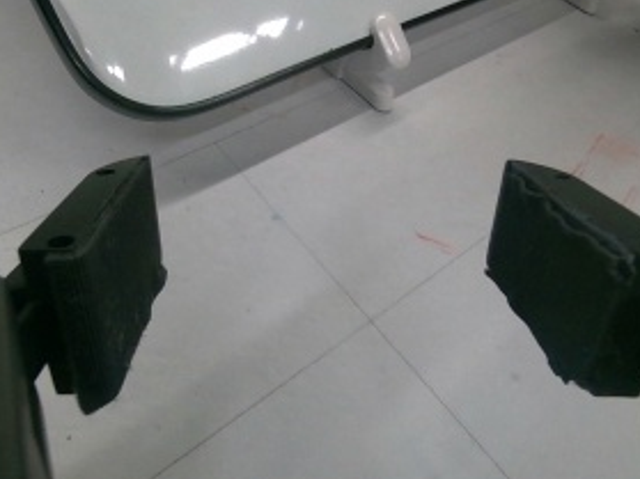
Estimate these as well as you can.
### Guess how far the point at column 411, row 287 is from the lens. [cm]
17.2 centimeters

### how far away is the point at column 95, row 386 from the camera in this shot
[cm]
8.0 centimeters

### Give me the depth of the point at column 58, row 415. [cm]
13.0 centimeters

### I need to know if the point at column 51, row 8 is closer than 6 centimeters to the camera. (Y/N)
N

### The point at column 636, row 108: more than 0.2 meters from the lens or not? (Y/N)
Y

